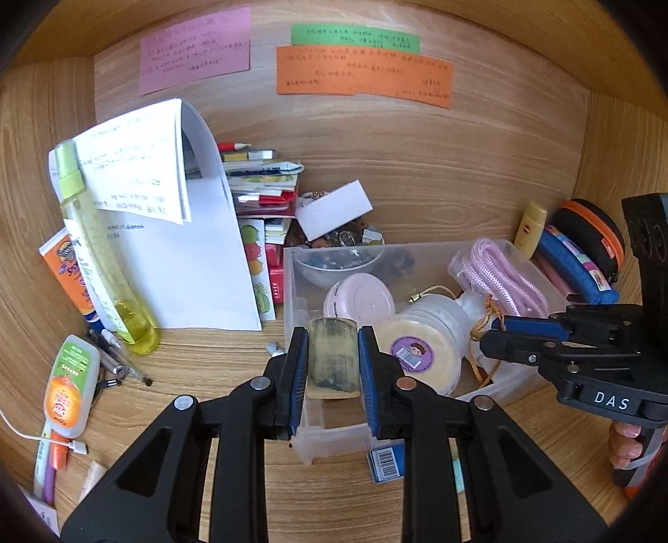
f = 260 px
From the camera's viewpoint, the closer of the point at <272, 78> and the wooden desk alcove @ <459, 166> is the point at <272, 78>.
From the camera's viewpoint, the closer of the flat comb @ <334, 359> and the point at <367, 72> is the flat comb @ <334, 359>.
From the camera's viewpoint, the closer of the point at <228, 205> and the point at <225, 114> is the point at <228, 205>.
The z-distance from the camera to the point at <188, 74> is 192 mm.
Seen from the camera, the point at <379, 155> lies at a depth of 284 mm.
The camera is separated from the point at <350, 208> by 243 mm.
The segment joining the flat comb @ <334, 359> and the wooden desk alcove @ <459, 166> has a length of 309 mm.
The vector from the point at <272, 78> to the point at <225, 114> has a length of 67 mm.
